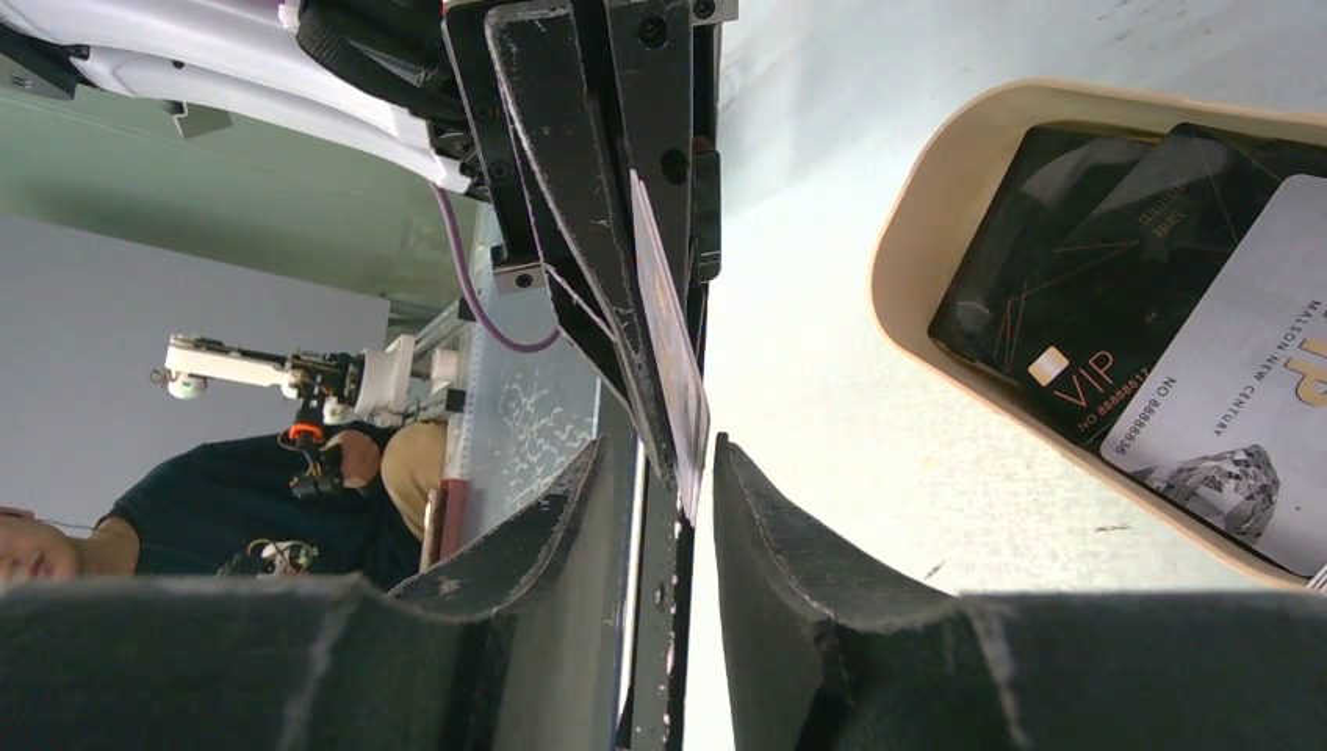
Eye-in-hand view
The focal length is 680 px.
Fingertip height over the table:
16.6 centimeters
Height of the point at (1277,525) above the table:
3.4 centimeters
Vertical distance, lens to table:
24.7 centimeters
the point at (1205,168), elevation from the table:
3.3 centimeters
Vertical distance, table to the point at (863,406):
0.0 centimeters
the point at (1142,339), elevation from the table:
3.3 centimeters
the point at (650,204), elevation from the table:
16.4 centimeters
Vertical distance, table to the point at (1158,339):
3.3 centimeters
